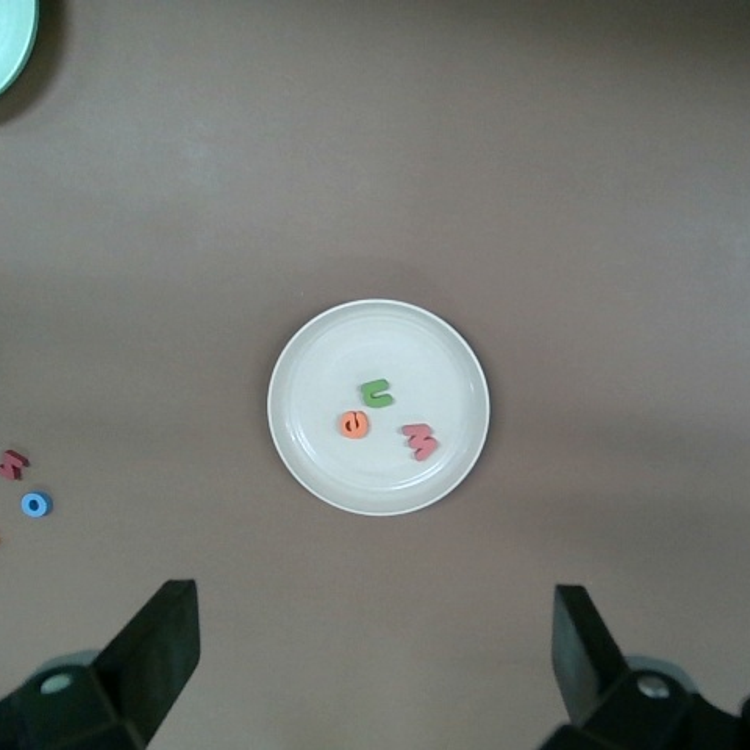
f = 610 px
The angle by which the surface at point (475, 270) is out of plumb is 90 deg.
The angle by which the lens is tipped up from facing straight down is 11 deg.
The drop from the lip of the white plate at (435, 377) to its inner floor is 1.4 centimeters.
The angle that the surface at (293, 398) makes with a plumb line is 65 deg.
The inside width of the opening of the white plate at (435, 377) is 18.3 centimeters.
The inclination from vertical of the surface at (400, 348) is 85 deg.
